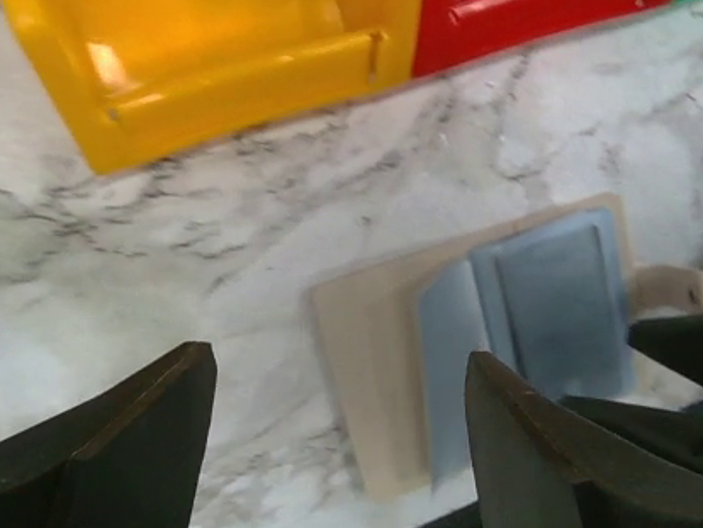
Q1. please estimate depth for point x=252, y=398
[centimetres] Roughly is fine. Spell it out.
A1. Twenty-eight centimetres.

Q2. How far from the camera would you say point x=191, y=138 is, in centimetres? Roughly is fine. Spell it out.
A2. Twenty-three centimetres.

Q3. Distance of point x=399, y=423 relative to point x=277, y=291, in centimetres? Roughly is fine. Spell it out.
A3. Nine centimetres.

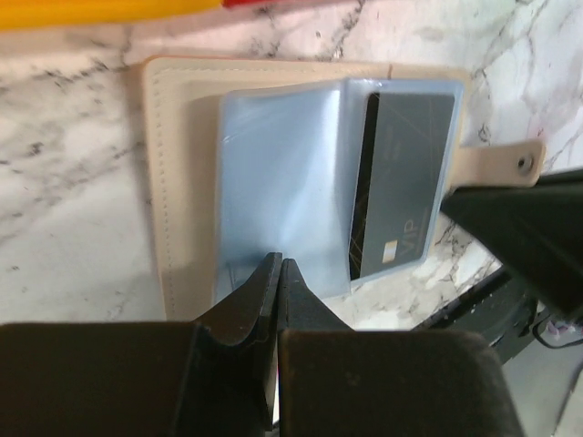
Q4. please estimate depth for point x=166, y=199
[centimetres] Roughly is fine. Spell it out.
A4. Twelve centimetres.

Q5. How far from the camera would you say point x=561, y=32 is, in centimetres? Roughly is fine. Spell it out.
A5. Twenty-one centimetres.

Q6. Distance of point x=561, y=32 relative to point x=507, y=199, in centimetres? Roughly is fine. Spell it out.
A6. Twelve centimetres.

